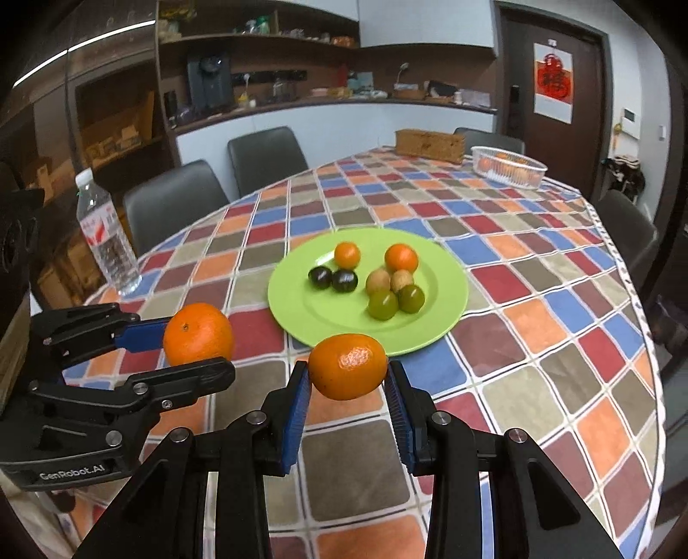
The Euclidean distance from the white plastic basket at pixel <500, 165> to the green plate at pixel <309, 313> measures 73.7 cm.
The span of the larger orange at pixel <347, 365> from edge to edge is 3.5 cm.
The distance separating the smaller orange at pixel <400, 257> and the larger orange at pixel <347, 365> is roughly 19.8 cm.
